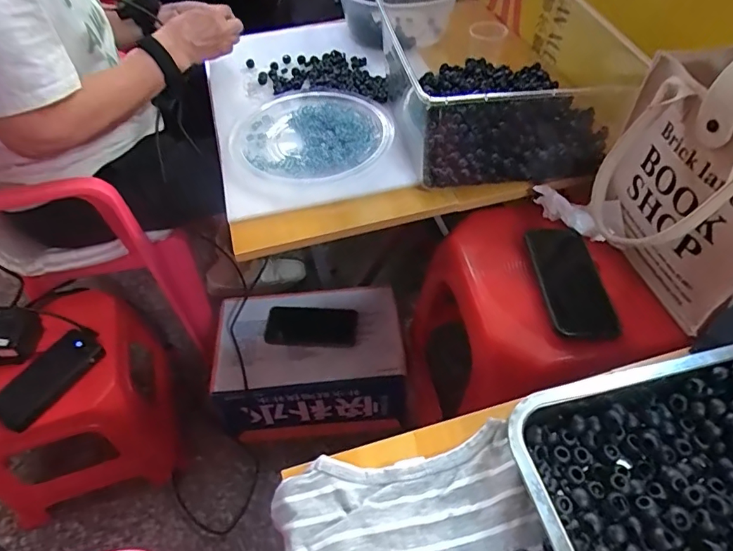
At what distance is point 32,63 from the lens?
22.13 inches

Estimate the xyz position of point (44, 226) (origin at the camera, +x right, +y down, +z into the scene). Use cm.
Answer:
(-50.2, -7.7, 75.6)

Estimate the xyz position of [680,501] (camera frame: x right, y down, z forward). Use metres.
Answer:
(0.221, 0.159, 0.341)

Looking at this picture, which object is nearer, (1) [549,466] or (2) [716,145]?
(1) [549,466]

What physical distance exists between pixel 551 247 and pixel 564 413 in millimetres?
400

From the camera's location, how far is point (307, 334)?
0.88 metres

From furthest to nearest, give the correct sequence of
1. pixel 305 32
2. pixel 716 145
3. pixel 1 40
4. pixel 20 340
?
pixel 305 32 > pixel 20 340 > pixel 1 40 > pixel 716 145

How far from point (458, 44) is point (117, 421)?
0.90 metres

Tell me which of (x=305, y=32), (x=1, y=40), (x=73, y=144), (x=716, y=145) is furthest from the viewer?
(x=305, y=32)

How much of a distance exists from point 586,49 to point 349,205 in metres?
0.48

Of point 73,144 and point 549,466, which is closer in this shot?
point 549,466

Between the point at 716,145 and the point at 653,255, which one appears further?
the point at 653,255

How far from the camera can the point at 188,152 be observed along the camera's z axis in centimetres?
85.1

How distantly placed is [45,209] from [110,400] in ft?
1.00

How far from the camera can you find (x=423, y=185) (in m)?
0.65

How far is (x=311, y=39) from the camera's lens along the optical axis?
0.86 metres

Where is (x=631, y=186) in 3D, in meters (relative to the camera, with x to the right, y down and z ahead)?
(0.318, -0.106, 0.583)

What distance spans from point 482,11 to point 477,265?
626mm

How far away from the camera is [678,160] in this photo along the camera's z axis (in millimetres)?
510

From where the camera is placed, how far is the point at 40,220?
2.447 ft

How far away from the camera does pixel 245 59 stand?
2.780ft

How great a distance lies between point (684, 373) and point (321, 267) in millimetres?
835

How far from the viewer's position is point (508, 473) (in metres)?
0.37
